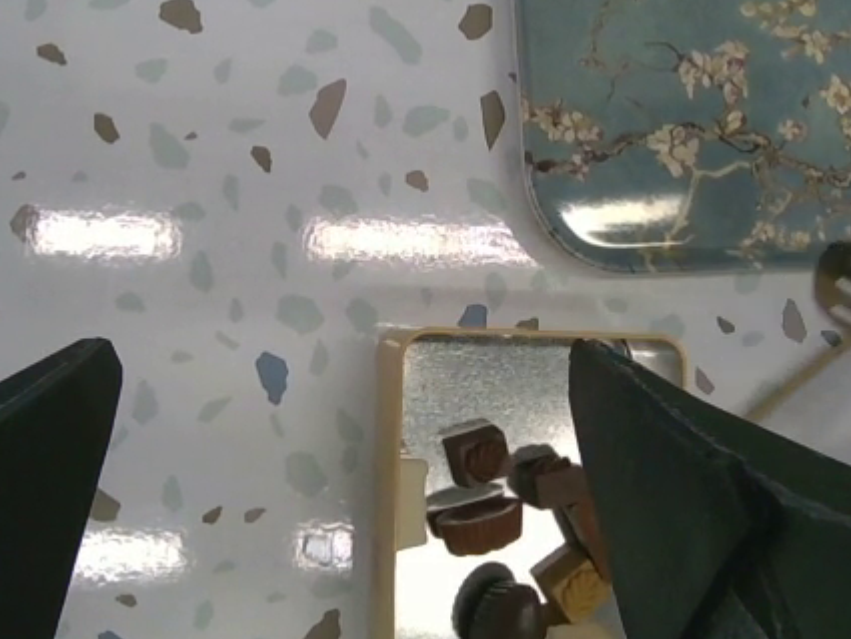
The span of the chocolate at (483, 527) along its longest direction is 3.3cm.
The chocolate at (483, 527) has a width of 1.9cm.
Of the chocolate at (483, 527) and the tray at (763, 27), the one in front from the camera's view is the chocolate.
